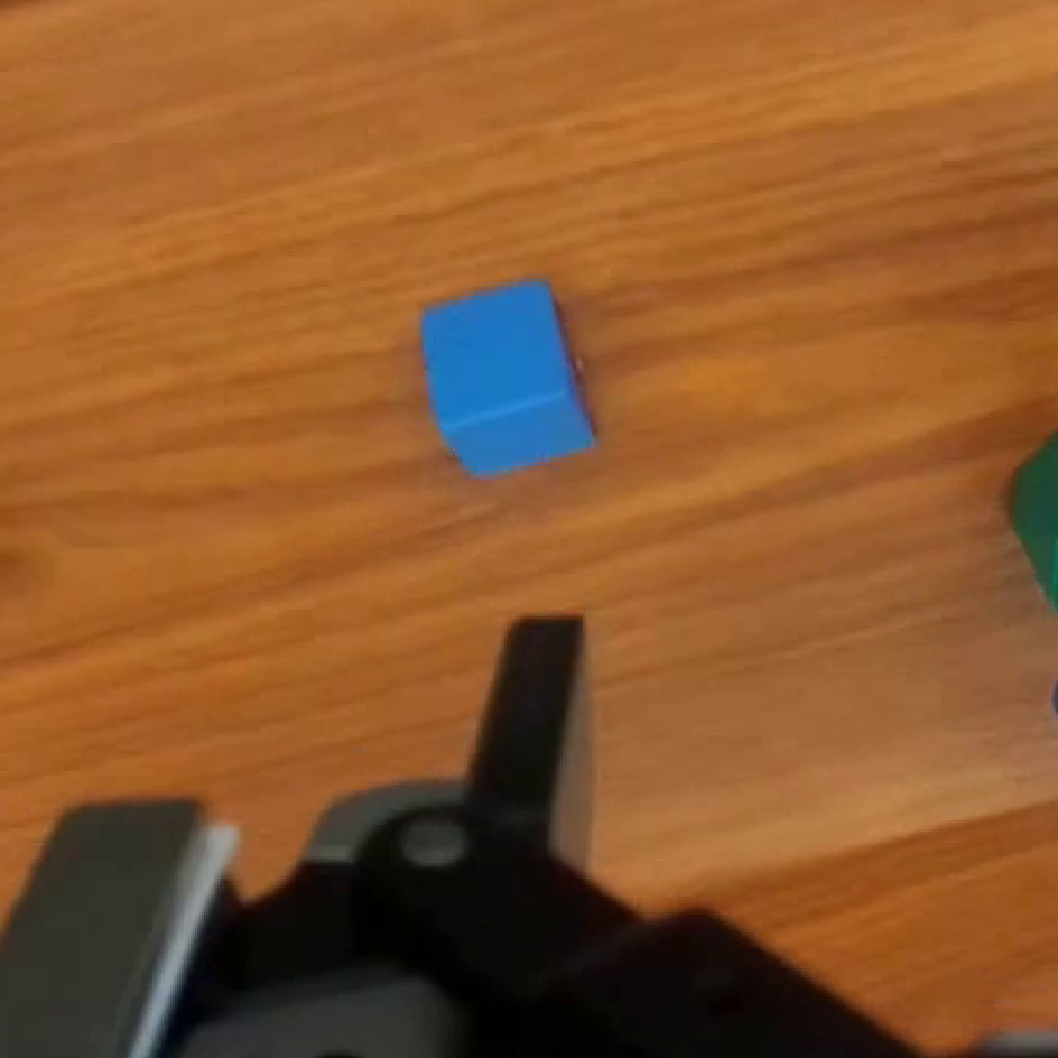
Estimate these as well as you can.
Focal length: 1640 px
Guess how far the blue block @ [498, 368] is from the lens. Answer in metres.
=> 0.355 m
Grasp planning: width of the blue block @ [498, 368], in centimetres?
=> 3.1 cm
